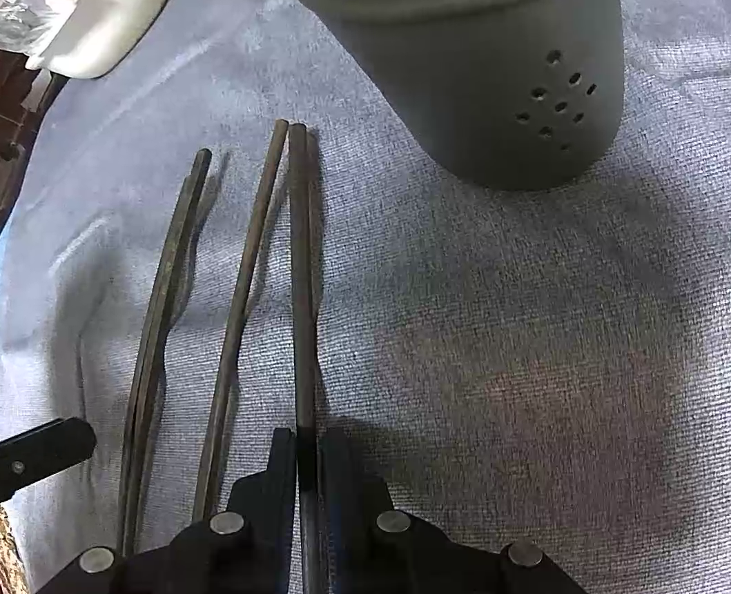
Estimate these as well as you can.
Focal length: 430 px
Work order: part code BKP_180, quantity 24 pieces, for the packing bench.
Tell me the distance from the viewpoint to point [403, 426]. Measure in m.
0.114

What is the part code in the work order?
BKP_180

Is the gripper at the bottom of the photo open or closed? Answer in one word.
Closed

whats closer to the camera the holder located at [491, 35] or point [484, 377]
holder located at [491, 35]

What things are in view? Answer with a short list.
thin dark sticks, grey container with holes, grey cloth, black gripper, white object

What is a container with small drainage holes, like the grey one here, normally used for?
holding and draining utensils

